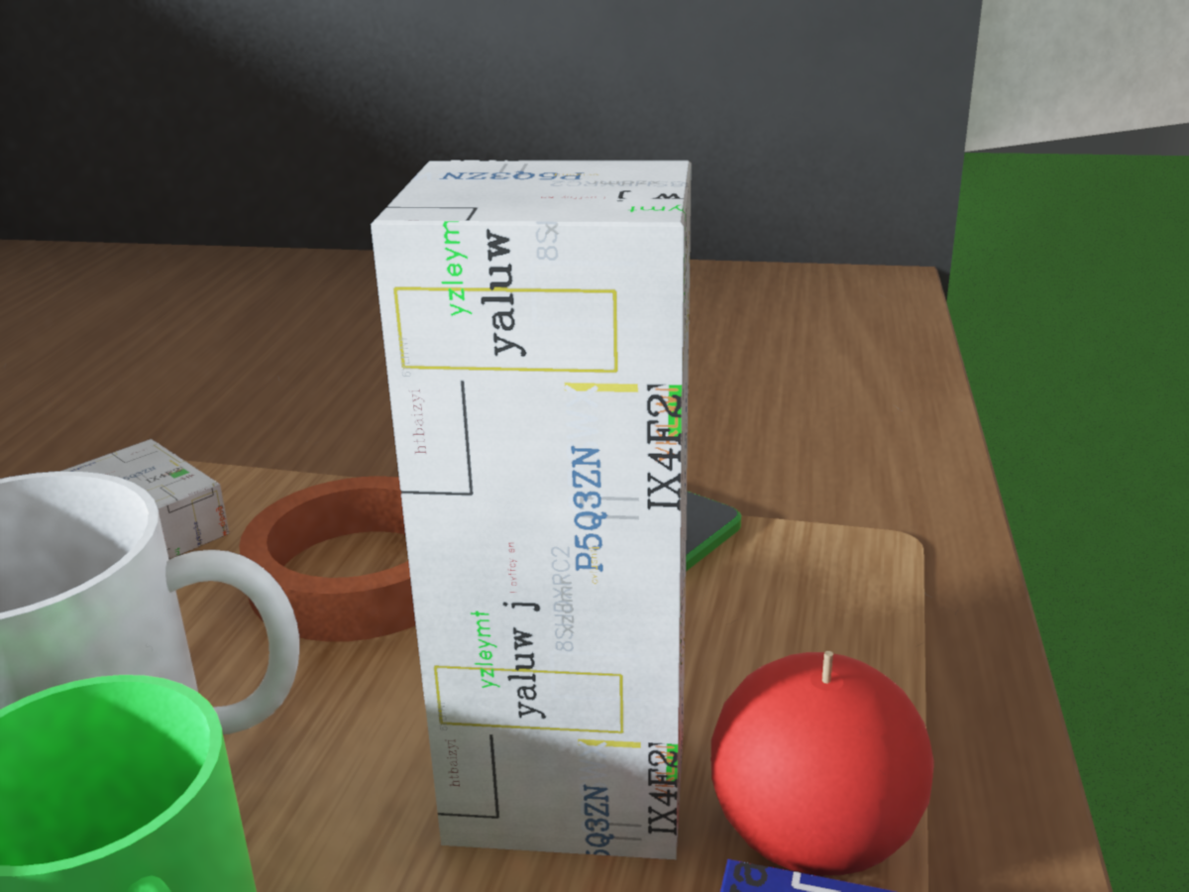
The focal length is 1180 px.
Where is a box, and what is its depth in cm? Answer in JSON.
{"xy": [545, 491], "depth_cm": 32.3}
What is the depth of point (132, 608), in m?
0.36
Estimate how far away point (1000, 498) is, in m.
0.59
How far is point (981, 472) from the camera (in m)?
0.61
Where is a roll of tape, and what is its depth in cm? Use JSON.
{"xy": [321, 522], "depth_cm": 55.7}
